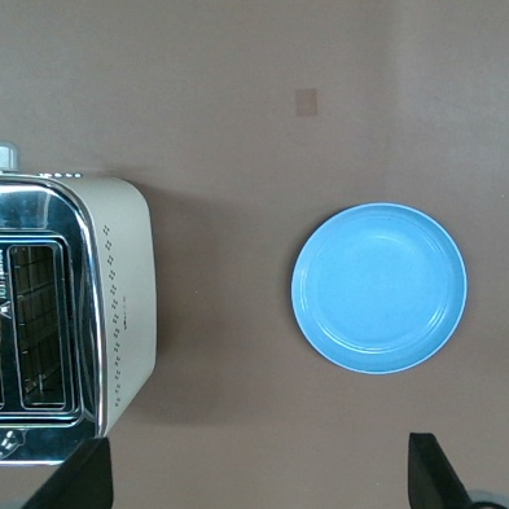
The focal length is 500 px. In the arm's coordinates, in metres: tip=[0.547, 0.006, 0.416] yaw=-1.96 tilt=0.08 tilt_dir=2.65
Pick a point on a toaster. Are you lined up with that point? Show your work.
Toaster: pixel (115, 290)
Where the gripper would land: (290, 248)
Error right in the image ≈ -0.153 m
Error up in the image ≈ -0.013 m
Image right, in the arm's axes = (cos(yaw), sin(yaw)) = (cos(-1.96), sin(-1.96)) = (-0.379, -0.925)
Image up, in the arm's axes = (-sin(yaw), cos(yaw)) = (0.925, -0.379)
Move = error right * image right + error up * image up = -0.153 * (-0.379, -0.925) + (-0.013) * (0.925, -0.379) = (0.046, 0.146) m
Target = tip + move = (0.547, 0.006) + (0.046, 0.146) = (0.593, 0.152) m
Distance to move = sqrt(0.046^2 + 0.146^2) = 0.153 m
Lined up (within 0.02 m)? 0.153 >= 0.02, so no
